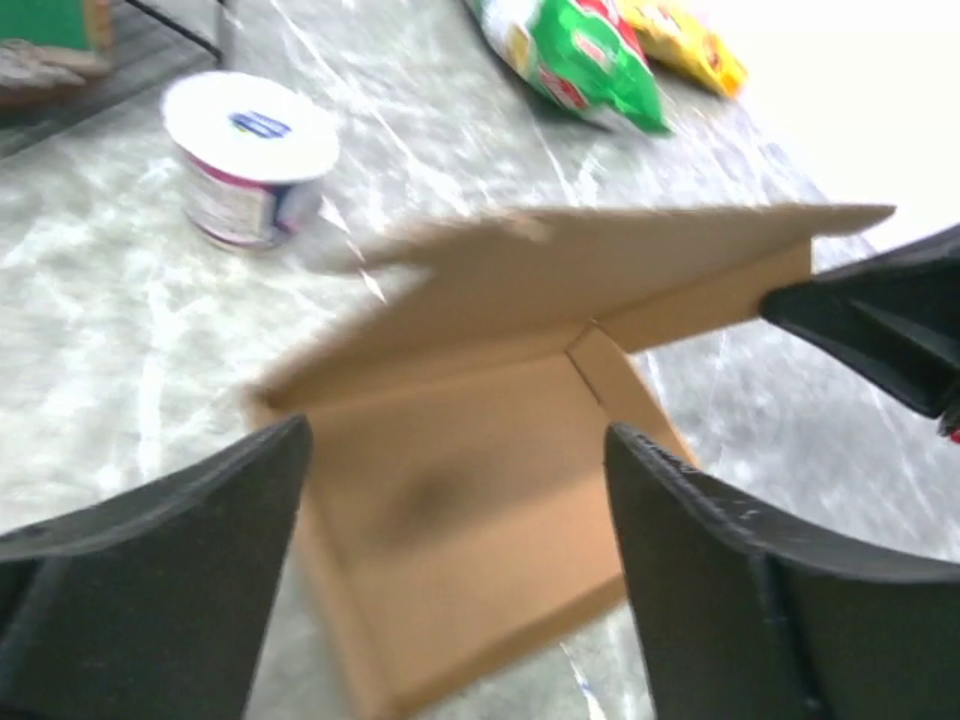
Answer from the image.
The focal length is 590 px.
Q: To set a cup down right next to the yogurt cup, which side of the image should it go on, left or right?
A: left
Q: If the gripper sweeps from the far left of the camera view to the far right, does it pass the yogurt cup after or before passing its current position?
A: before
